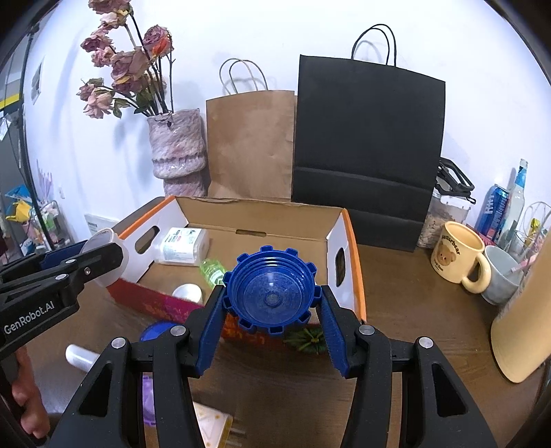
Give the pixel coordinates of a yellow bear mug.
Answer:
(455, 255)

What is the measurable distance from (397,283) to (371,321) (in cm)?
9.3

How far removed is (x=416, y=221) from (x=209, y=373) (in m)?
0.391

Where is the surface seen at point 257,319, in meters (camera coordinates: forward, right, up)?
(0.104, -0.008, -0.045)

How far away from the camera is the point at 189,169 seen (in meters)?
0.414

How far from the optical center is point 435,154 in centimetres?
25.1

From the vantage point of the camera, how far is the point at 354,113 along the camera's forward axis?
272mm

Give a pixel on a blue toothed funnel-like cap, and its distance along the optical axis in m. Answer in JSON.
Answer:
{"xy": [271, 295], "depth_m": 0.118}

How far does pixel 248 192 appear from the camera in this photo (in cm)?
42.8

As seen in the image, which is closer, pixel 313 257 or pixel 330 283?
pixel 330 283

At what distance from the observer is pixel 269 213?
367 millimetres

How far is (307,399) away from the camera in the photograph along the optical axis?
15.3 cm

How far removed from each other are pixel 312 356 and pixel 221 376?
97 millimetres

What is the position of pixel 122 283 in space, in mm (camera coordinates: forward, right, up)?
(195, -174, -58)

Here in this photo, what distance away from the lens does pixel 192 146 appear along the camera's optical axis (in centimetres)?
40.2

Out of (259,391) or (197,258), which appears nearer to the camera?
(259,391)

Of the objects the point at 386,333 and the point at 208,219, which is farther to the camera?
the point at 208,219

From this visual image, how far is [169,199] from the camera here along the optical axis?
1.217 feet

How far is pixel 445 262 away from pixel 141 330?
47.1 centimetres
